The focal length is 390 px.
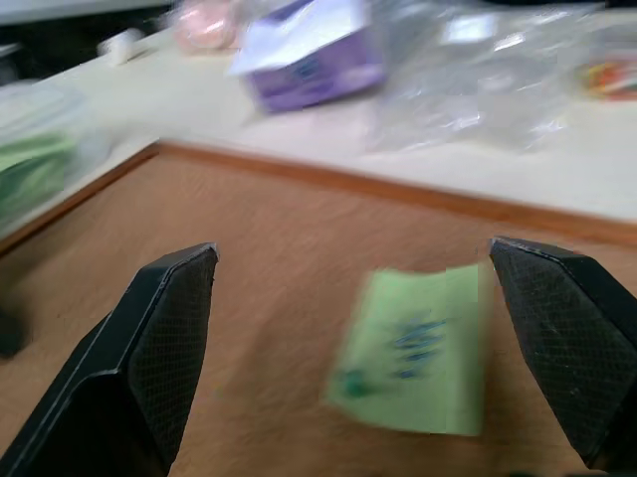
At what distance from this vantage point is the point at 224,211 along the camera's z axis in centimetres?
25.1

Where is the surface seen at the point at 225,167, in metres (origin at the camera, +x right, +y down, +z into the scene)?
(-0.067, -0.055, 0.300)

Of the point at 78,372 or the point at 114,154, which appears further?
the point at 114,154

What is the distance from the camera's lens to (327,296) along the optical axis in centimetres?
17.6

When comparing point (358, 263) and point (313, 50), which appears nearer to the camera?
point (358, 263)

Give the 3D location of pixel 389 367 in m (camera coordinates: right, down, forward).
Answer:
(0.027, 0.046, 0.140)

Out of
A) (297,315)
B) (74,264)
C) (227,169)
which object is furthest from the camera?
(227,169)

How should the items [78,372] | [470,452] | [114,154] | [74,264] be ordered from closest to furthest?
[78,372]
[470,452]
[74,264]
[114,154]

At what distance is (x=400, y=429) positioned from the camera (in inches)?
4.75

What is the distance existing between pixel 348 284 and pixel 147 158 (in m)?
0.248

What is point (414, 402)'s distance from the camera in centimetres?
12.7

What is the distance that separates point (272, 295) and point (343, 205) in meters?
0.074

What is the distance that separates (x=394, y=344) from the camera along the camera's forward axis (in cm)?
14.8

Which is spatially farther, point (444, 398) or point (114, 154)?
point (114, 154)

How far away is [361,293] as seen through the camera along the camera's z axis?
0.566ft

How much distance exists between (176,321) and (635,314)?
3.06 inches

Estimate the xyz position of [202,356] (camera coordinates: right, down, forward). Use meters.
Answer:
(-0.024, 0.026, 0.085)

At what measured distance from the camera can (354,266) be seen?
0.613 feet

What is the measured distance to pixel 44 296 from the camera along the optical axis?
8.48 inches

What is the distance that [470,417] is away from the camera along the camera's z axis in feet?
0.386

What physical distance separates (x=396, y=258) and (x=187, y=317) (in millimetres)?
125

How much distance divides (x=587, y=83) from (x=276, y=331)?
28.7 cm

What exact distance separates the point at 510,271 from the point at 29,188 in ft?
1.266
